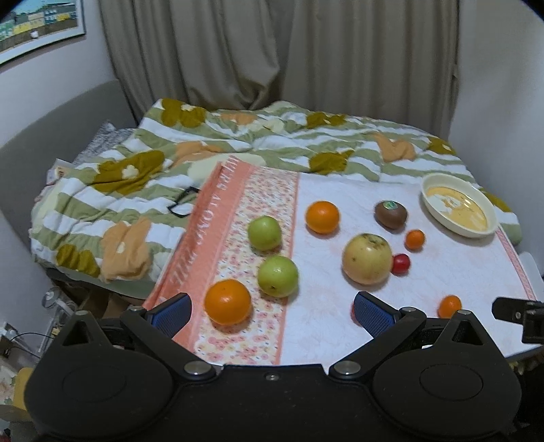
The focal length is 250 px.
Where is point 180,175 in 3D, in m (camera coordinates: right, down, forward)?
(-0.334, -0.222, 0.857)

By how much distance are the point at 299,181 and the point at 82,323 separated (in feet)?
1.626

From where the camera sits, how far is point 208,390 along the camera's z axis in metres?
0.053

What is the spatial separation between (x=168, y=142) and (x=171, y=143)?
0.024m

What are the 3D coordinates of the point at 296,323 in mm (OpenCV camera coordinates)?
(30, 108, 306)

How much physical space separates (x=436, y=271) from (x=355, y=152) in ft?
2.274

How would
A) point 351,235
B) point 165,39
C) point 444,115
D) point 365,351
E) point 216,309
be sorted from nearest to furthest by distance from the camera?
point 365,351 < point 216,309 < point 351,235 < point 165,39 < point 444,115

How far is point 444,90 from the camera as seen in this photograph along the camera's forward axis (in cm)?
107.9

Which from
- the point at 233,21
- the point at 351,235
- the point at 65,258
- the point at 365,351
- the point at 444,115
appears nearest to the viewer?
the point at 365,351

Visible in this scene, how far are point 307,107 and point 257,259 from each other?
53.93 inches

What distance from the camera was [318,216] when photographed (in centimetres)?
39.4

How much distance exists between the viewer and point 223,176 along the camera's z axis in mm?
533

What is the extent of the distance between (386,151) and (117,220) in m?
1.065

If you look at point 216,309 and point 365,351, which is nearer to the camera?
point 365,351

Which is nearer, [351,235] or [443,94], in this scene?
[351,235]

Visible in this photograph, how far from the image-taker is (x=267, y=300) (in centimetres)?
33.2

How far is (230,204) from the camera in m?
0.476

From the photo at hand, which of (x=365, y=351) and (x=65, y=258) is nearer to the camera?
(x=365, y=351)

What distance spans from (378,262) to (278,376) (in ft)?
0.921

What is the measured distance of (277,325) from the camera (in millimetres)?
306

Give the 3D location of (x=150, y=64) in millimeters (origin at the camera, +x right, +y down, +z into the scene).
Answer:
(-755, -1074, 1167)

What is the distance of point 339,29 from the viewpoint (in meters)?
1.026

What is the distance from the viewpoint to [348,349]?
275 millimetres
